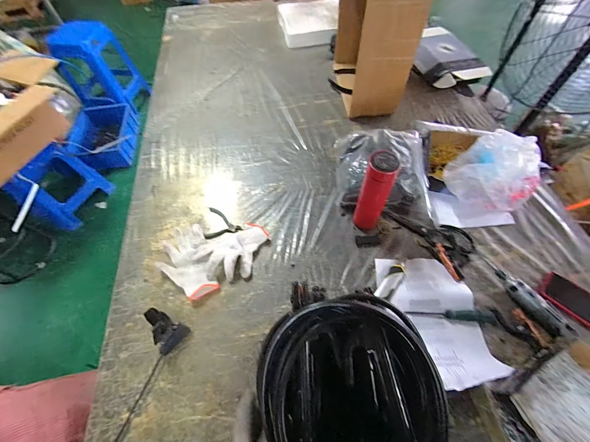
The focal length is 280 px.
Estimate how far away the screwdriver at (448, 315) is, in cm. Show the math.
Opposite edges: (405, 312), (498, 320)
Actual size parallel to the image plane: about 21.3 cm
Size in the image = sqrt((498 - 405)^2 + (320 - 312)^2) = 93 px
Distance = focal length * actual size / size in the image = 280 * 21.3 / 93 = 64.1 cm
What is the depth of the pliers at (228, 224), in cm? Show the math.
Opposite edges: (208, 207), (242, 229)
Actual size parallel to the image plane: about 11.3 cm
Size in the image = sqrt((242 - 208)^2 + (229 - 207)^2) = 40 px
Distance = focal length * actual size / size in the image = 280 * 11.3 / 40 = 79.1 cm
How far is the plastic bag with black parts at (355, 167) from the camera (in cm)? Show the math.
Opposite edges: (337, 180), (427, 180)
Actual size parallel to the image plane: about 26.3 cm
Size in the image = 427 - 337 = 90 px
Distance = focal length * actual size / size in the image = 280 * 26.3 / 90 = 81.8 cm
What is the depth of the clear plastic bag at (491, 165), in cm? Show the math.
Opposite edges: (443, 172), (539, 171)
Actual size parallel to the image plane: about 24.5 cm
Size in the image = sqrt((539 - 443)^2 + (172 - 171)^2) = 96 px
Distance = focal length * actual size / size in the image = 280 * 24.5 / 96 = 71.5 cm
